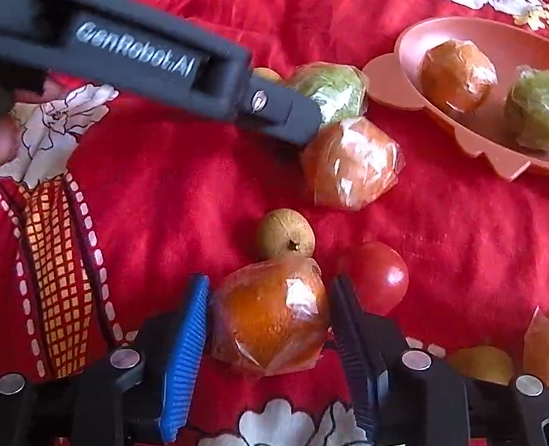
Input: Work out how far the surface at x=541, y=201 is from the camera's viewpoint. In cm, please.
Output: 14.1
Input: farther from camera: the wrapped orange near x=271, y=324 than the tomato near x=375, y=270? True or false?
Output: false
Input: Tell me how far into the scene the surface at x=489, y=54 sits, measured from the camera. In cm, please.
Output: 20.9
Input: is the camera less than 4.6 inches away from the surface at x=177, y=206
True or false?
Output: false
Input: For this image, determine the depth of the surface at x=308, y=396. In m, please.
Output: 0.116
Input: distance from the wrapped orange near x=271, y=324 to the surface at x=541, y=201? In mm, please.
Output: 127
